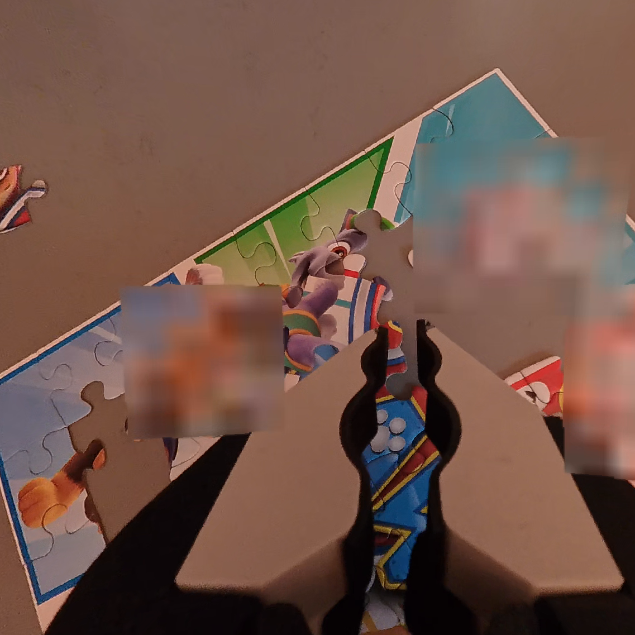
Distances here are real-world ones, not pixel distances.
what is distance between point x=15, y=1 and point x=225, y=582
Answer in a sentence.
distance from point x=15, y=1 to point x=225, y=582 is roughly 356 mm
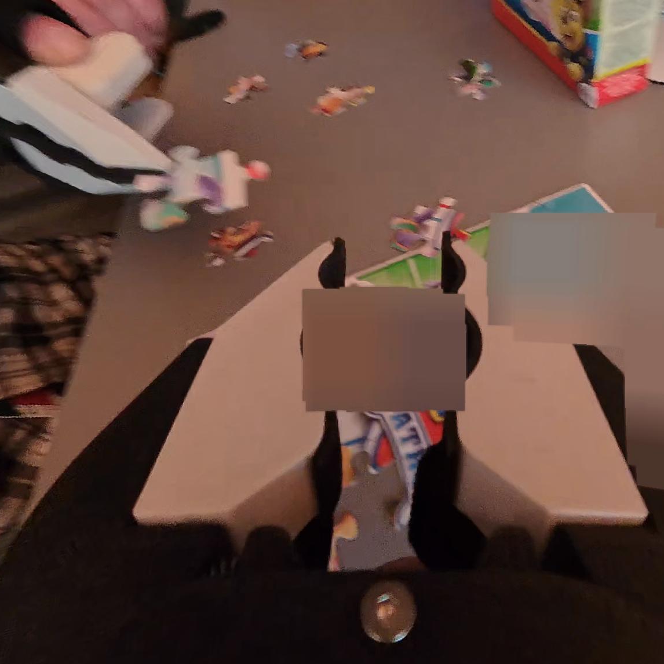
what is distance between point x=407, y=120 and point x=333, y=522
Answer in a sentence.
distance from point x=407, y=120 to point x=333, y=522 is roughly 293 mm
